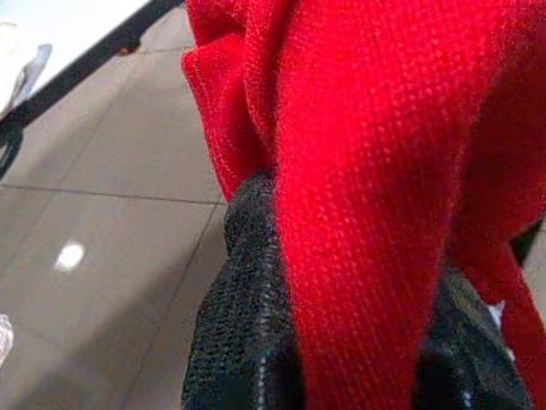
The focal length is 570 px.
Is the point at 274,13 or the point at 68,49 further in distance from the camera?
the point at 68,49

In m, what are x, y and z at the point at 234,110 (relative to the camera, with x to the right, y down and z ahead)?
(-0.007, -0.016, 0.096)

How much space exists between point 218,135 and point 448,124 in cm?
5.9

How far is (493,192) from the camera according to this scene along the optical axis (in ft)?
0.248

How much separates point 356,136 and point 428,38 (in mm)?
11

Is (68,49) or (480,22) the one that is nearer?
(480,22)

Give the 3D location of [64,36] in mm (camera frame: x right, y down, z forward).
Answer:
(-158, -127, 413)

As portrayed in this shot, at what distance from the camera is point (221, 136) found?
0.102 metres

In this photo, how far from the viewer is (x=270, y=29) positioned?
5.9 cm

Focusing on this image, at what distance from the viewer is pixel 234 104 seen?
95mm

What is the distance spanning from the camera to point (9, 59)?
0.392 metres

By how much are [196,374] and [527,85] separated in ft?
0.161

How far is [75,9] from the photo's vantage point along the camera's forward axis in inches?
17.11

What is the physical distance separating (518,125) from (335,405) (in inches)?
1.49

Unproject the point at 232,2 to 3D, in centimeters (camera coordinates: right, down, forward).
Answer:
(-0.7, -3.4, 9.1)

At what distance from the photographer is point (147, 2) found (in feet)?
1.287

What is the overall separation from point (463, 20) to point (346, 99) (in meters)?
0.013

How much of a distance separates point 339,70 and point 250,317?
0.029 metres

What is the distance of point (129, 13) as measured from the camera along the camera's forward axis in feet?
1.287

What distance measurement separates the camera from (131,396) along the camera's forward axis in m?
1.018
